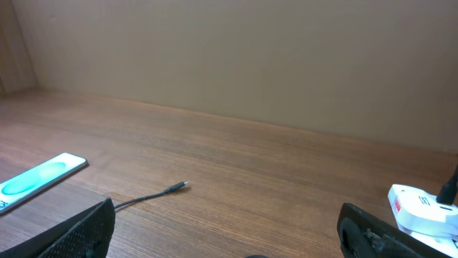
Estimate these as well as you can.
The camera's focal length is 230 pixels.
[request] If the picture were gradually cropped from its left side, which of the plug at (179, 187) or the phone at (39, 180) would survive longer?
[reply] The plug
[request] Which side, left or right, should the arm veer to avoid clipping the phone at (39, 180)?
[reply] Right
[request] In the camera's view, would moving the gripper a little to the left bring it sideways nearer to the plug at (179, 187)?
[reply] Yes
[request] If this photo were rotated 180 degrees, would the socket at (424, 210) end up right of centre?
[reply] No
